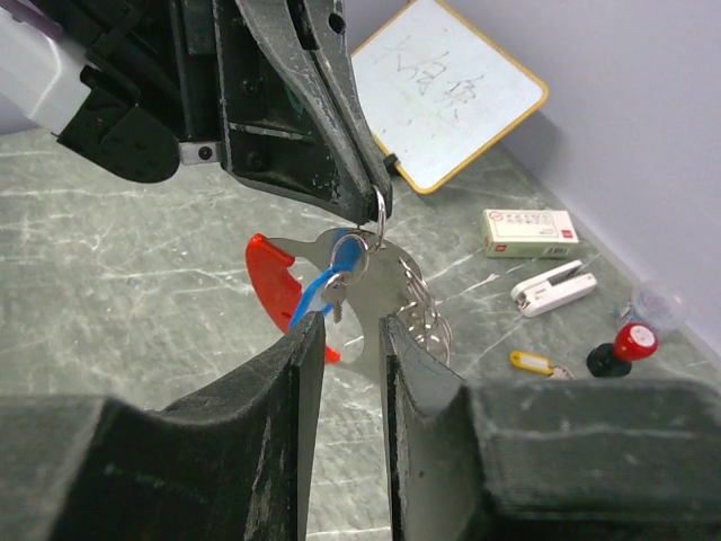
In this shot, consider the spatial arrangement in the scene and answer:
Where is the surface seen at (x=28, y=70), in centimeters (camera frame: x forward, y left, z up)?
(23.9, 18.6, 10.7)

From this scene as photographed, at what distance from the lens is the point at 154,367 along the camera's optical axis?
0.447 metres

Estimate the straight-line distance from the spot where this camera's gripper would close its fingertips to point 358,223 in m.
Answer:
0.032

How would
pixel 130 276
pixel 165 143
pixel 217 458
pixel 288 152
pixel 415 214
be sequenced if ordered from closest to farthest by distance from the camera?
pixel 217 458
pixel 288 152
pixel 165 143
pixel 130 276
pixel 415 214

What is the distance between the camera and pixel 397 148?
2.065 feet

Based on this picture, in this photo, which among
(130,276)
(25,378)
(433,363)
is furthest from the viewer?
(130,276)

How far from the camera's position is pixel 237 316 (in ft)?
1.605

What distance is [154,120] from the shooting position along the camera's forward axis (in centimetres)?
26.1

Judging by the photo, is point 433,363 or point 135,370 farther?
point 135,370

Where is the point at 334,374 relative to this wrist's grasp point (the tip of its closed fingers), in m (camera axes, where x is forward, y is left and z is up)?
(0.310, 0.033, -0.094)

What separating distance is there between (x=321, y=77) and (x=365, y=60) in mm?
606

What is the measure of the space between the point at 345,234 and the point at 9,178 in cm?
63.1

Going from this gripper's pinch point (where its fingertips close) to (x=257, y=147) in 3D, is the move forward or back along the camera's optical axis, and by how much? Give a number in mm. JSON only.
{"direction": "forward", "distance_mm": 43}

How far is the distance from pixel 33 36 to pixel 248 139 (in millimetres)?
146

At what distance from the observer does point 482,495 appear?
0.036 m

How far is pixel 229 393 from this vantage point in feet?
0.267

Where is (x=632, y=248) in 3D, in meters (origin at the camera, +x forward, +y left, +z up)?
(0.587, -0.352, 0.025)

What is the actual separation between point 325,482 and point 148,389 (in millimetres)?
196

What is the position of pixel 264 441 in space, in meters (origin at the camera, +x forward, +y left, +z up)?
(0.071, 0.017, -0.028)

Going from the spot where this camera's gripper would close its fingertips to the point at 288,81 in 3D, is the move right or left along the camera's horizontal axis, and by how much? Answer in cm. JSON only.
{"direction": "left", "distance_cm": 2.5}

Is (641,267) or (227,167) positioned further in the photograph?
(641,267)

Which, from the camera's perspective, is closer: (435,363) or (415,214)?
(435,363)

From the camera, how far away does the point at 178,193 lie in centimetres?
58.8

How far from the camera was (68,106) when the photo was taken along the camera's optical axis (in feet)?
0.828

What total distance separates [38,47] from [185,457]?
27.7 cm

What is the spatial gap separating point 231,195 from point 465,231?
12.52 inches

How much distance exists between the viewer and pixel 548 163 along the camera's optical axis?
0.666 m
